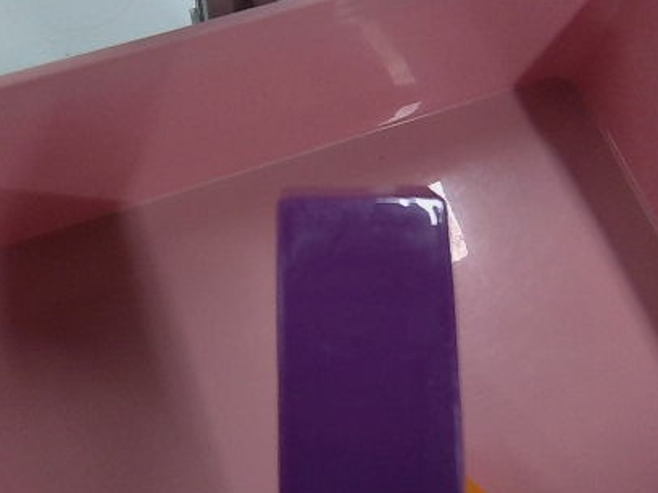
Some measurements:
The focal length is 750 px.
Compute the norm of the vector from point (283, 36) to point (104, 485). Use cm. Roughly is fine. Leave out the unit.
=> 18
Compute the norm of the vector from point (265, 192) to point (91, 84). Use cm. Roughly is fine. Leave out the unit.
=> 10
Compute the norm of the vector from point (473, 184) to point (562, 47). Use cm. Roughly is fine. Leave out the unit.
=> 7
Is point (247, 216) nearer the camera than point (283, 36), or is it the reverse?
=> point (283, 36)
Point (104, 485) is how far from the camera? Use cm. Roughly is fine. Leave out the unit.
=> 28
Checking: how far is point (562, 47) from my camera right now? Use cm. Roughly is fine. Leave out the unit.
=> 33
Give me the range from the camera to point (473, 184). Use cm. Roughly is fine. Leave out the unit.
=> 33
